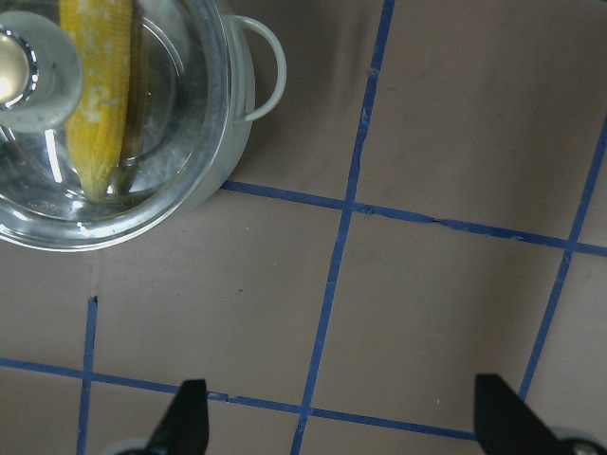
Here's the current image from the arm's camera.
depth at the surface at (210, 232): 0.453 m.
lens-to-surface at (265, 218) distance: 0.450 m.
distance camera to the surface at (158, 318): 0.472 m.
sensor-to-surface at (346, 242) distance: 0.455 m.
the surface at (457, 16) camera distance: 0.410 m.
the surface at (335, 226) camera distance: 0.451 m.
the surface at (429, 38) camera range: 0.414 m.
